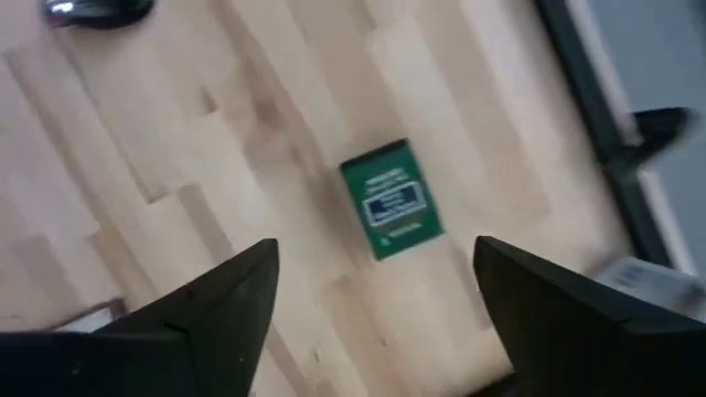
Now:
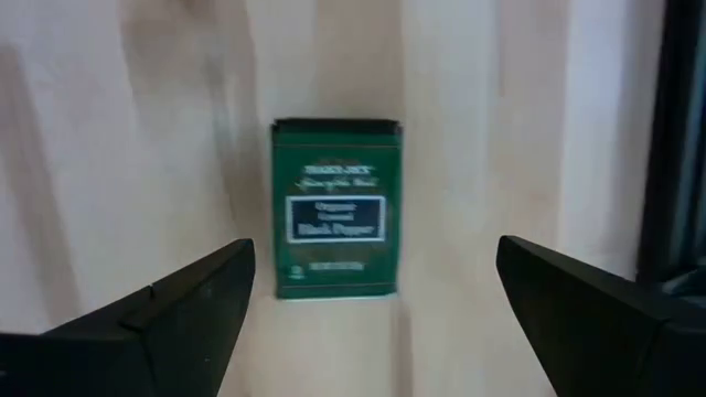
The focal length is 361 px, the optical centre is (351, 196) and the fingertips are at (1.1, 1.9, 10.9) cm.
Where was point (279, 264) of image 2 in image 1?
[372, 240]
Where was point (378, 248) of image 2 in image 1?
[425, 211]
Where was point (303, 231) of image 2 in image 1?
[378, 216]
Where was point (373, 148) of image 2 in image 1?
[398, 157]
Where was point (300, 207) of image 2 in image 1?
[372, 204]
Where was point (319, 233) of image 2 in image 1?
[388, 214]
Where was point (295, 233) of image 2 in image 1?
[374, 219]
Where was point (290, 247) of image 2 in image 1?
[374, 228]
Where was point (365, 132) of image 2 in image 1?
[391, 151]
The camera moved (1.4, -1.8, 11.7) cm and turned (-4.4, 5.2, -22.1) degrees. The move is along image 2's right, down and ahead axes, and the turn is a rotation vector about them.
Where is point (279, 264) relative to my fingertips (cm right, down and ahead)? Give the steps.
In image 1: (372, 240)
Lens distortion: small
Corrected for the turn = (372, 240) rotated by (4.4, -5.2, 22.1) degrees = (327, 211)
Shift in y = 211 - 264 = -53 px
Pixels from centre = 211 - 196 = 15 px
Depth = (focal length · move down - pixels from centre · move ahead) / shift = (361 · (-1.8) - 15 · 11.7) / (-53) = (-649.8 - 175.5) / (-53) = -825.3 / (-53) = 15.6 cm
Right of the camera = (x - centre x) · depth / focal length = (279 - 351) · 15.6 / 361 = -3.1 cm
Down from the camera = (y - centre y) · depth / focal length = (264 - 196) · 15.6 / 361 = 2.9 cm
From the fingertips = (right, down, depth) - fingertips = (-3.1, 2.9, 15.6) - (1.1, 1.9, 10.9) = (-4.2, 1.0, 4.7) cm
If I closed now, would that point be between the fingertips? no
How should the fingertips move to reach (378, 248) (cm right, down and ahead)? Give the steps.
In image 1: (425, 211)
Lens distortion: small
Corrected for the turn = (425, 211) rotated by (4.4, -5.2, 22.1) degrees = (386, 204)
Shift in y = 204 - 248 = -44 px
Pixels from centre = 204 - 196 = 8 px
Depth = (focal length · move down - pixels from centre · move ahead) / shift = (361 · (-1.8) - 8 · 11.7) / (-44) = (-649.8 - 93.6) / (-44) = -743.4 / (-44) = 16.9 cm
Right of the camera = (x - centre x) · depth / focal length = (378 - 351) · 16.9 / 361 = 1.3 cm
Down from the camera = (y - centre y) · depth / focal length = (248 - 196) · 16.9 / 361 = 2.4 cm
From the fingertips = (right, down, depth) - fingertips = (1.3, 2.4, 16.9) - (1.1, 1.9, 10.9) = (0.2, 0.5, 6.0) cm
If I closed now, would that point be between the fingertips? no
